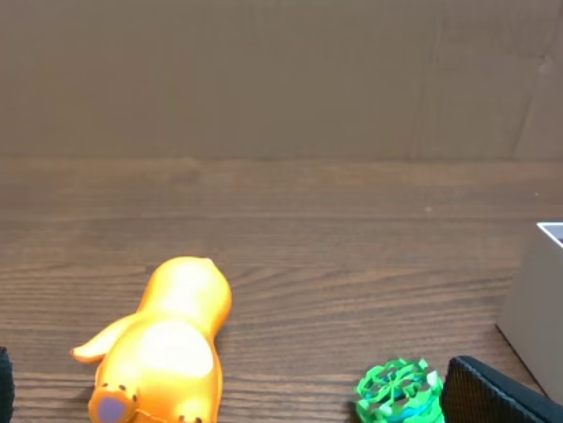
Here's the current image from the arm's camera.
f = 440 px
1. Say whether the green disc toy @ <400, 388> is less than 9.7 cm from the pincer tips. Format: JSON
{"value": false}
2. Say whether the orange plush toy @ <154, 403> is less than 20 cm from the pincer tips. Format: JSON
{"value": true}
